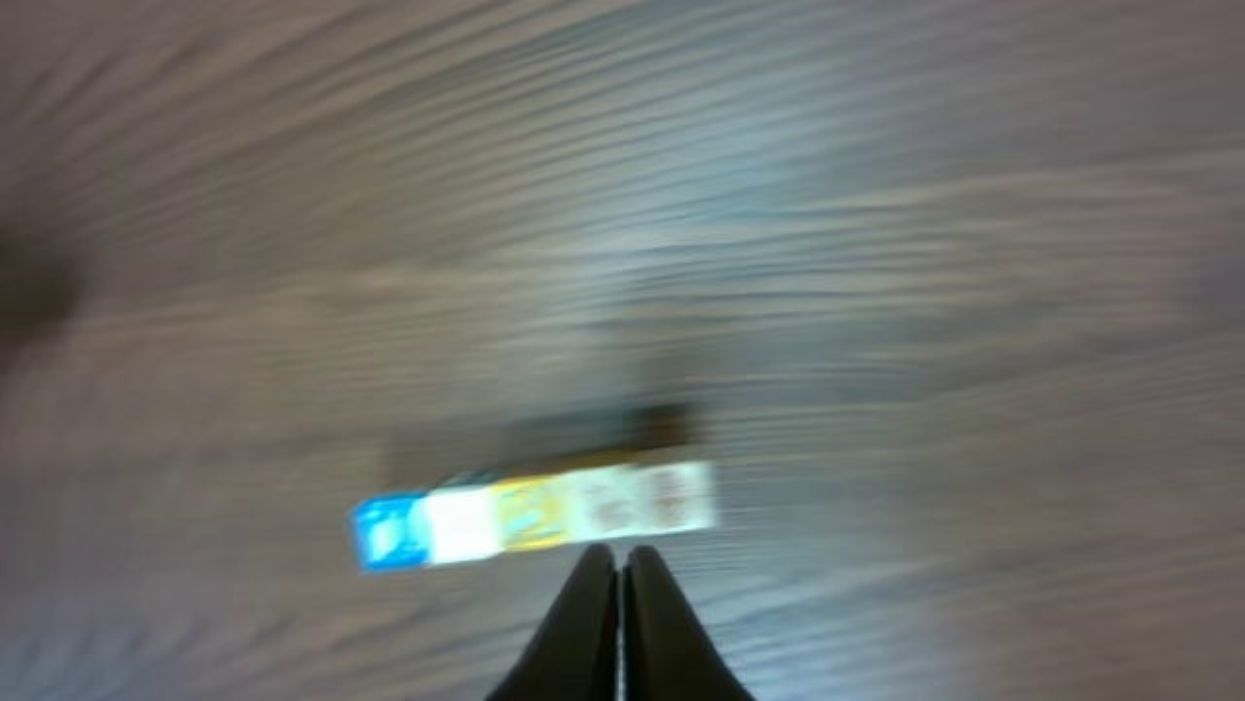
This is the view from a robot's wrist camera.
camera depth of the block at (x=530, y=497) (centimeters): 26.4
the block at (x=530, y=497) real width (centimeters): 2.8
